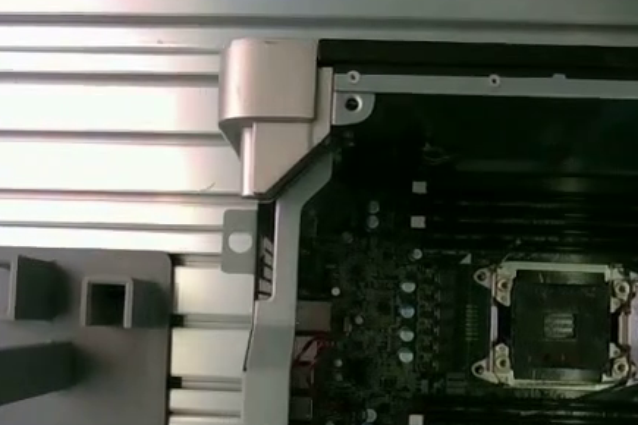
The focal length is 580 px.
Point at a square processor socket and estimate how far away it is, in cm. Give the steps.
Location: (568, 320)
Edge pixels: (559, 386), (562, 262)
Apparent span = √((562 - 559)² + (386 - 262)²) = 124 px
Real span ≈ 7.5 cm
Distance from the camera = focal length · real span / apparent span = 580 · 7.5 / 124 = 35.1 cm
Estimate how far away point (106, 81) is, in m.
0.384
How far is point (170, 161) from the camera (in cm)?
37.9
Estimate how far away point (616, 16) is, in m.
0.375
